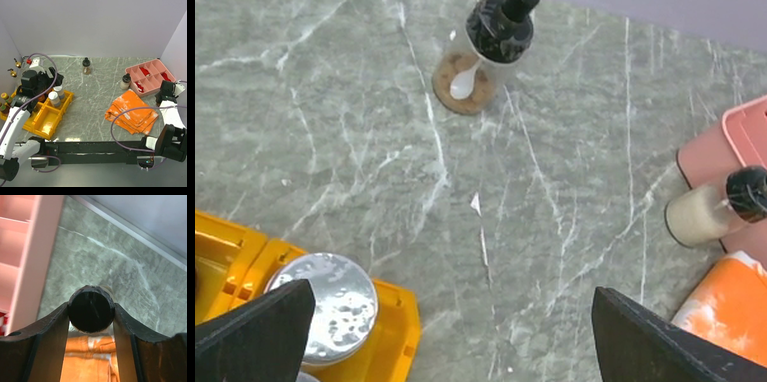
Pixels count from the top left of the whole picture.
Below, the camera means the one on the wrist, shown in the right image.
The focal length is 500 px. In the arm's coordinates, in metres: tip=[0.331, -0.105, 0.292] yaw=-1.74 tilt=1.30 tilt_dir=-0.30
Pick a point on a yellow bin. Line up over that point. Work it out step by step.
Yellow bin: at (392, 360)
Going straight down, the gripper lands at: (358, 356)
Offset right in the picture ~ 0.042 m
Offset up in the picture ~ 0.011 m
Picture right, in the arm's axes = (cos(yaw), sin(yaw)) = (cos(-1.74), sin(-1.74)) = (-0.168, -0.986)
Picture up, in the arm's axes = (-sin(yaw), cos(yaw)) = (0.986, -0.168)
Move = offset right * picture right + offset up * picture up = 0.042 * (-0.168, -0.986) + 0.011 * (0.986, -0.168) = (0.004, -0.043) m
New position = tip + move = (0.331, -0.105) + (0.004, -0.043) = (0.335, -0.148) m
Length of the move = sqrt(0.004**2 + (-0.043)**2) = 0.043 m
Already lined up (within 0.02 m)? 0.043 >= 0.02, so no
